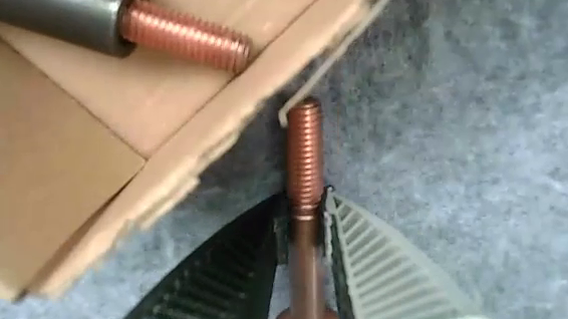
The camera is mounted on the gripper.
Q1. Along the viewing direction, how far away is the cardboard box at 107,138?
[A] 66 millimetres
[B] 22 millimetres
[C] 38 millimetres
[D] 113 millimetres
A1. [D] 113 millimetres

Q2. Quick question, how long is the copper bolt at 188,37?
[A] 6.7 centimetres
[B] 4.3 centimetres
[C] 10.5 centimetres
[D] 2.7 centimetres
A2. [D] 2.7 centimetres

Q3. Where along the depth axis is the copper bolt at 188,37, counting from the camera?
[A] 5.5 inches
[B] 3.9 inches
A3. [B] 3.9 inches

